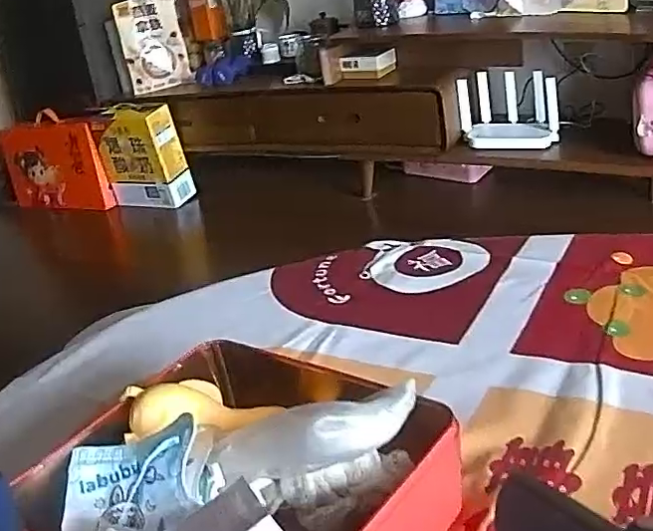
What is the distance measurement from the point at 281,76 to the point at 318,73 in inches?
5.76

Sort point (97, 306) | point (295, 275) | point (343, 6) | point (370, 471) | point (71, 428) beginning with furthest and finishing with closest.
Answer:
point (343, 6) > point (97, 306) > point (295, 275) > point (71, 428) > point (370, 471)

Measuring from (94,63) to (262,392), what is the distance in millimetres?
2119

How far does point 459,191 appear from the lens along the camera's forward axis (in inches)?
80.85

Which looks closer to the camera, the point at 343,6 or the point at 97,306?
the point at 97,306

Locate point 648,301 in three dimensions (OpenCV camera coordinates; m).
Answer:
(0.251, 0.025, 0.540)

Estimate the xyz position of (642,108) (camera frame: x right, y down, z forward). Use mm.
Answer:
(740, -370, 1598)

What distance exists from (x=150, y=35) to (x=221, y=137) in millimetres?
419

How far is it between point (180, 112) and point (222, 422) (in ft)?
6.49

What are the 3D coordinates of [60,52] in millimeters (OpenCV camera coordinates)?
(-891, -736, 2344)

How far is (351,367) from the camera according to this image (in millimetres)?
528

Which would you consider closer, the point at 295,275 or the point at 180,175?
the point at 295,275

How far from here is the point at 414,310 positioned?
1.920ft

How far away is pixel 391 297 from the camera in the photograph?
0.61 m

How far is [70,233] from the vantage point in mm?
2289

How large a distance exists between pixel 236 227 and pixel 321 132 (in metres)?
0.36

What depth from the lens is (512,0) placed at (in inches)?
71.56

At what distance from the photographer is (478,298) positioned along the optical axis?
0.59 m

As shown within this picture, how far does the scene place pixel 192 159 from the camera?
2.47 meters

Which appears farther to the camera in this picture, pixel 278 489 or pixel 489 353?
pixel 489 353

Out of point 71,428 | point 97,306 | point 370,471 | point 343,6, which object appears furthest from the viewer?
point 343,6

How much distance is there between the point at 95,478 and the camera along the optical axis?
0.38m

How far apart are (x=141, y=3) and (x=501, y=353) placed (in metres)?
2.02
